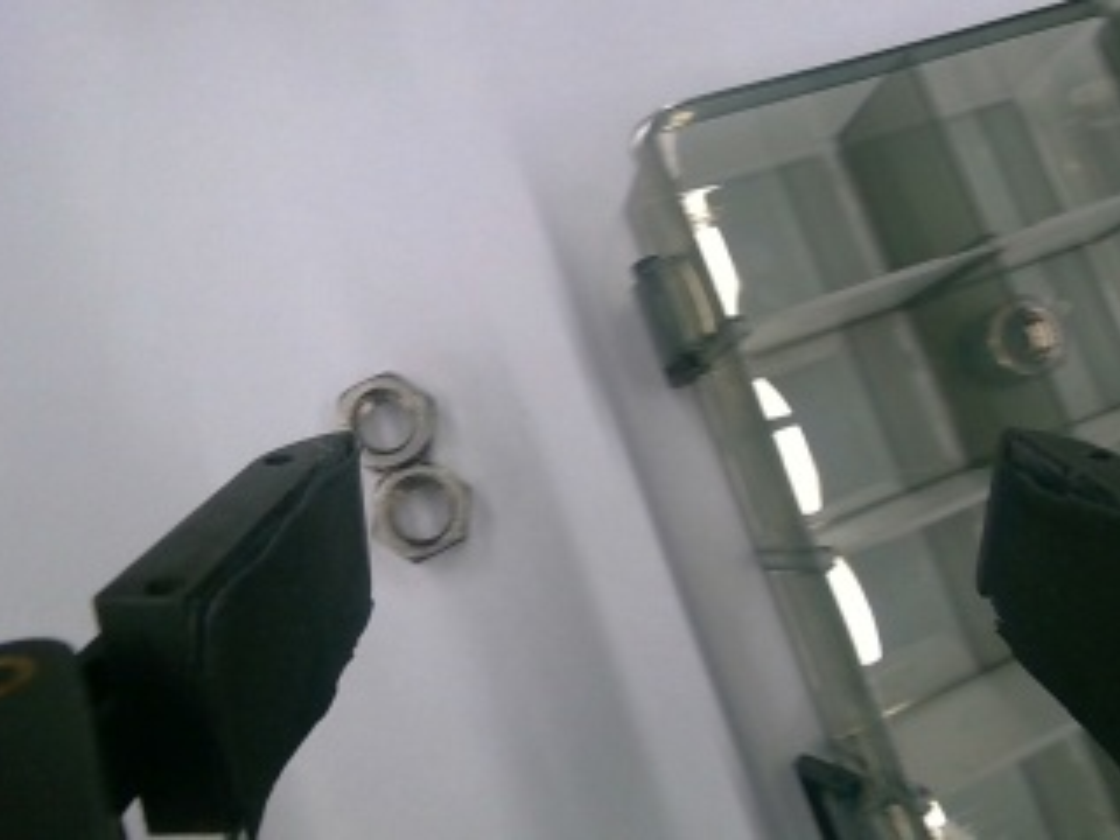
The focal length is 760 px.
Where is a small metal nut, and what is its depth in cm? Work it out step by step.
Position in the image: (386, 407)
Endpoints: (372, 378), (412, 459)
Span in pixels = √((412 − 372)² + (459 − 378)²) = 90 px
Physical span ≈ 2.0 cm
Distance from the camera = focal length × physical span / span in pixels = 760 × 2.0 / 90 = 16.9 cm
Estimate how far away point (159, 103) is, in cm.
18.4
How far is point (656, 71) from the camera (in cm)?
20.6
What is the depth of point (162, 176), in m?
0.18
